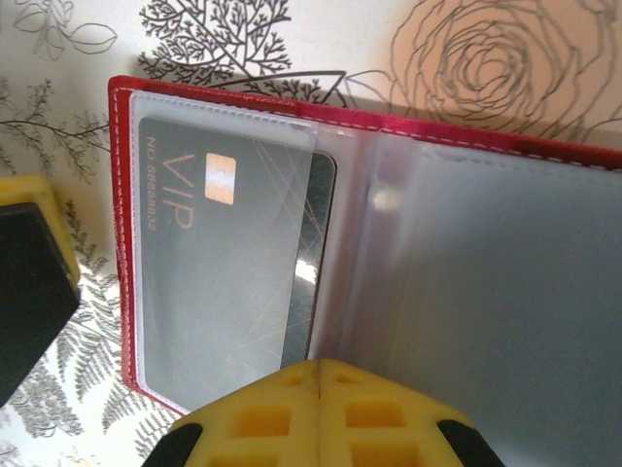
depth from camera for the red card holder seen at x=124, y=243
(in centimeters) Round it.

around 12 cm

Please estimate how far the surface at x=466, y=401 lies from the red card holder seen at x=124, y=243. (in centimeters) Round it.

around 11 cm

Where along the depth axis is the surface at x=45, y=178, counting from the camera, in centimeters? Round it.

around 13 cm

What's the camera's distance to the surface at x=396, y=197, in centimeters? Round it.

around 8 cm

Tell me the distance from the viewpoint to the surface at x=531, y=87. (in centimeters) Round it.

around 7 cm

